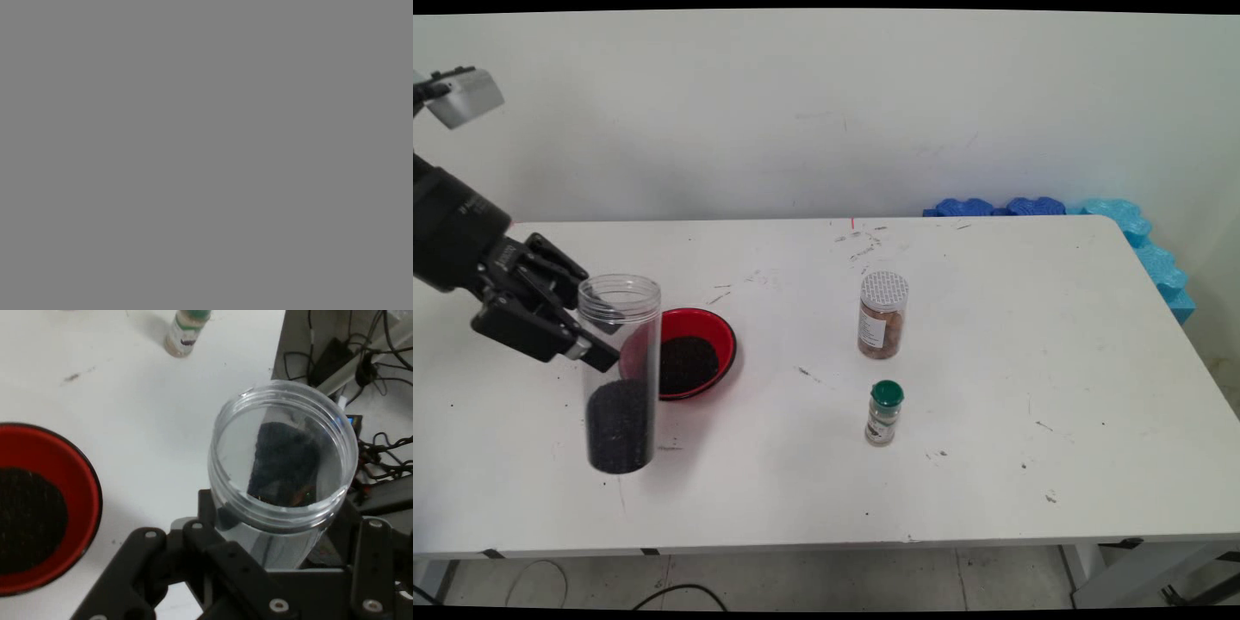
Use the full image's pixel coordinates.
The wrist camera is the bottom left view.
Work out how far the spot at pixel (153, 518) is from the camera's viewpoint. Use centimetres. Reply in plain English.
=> The camera sees the spot at pixel (153, 518) at a depth of 44.5cm.
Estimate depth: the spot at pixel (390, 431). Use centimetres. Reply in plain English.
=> Seen from the camera, the spot at pixel (390, 431) lies at a depth of 136.1cm.
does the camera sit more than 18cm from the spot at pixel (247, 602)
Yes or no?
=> no
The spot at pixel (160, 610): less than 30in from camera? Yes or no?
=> yes
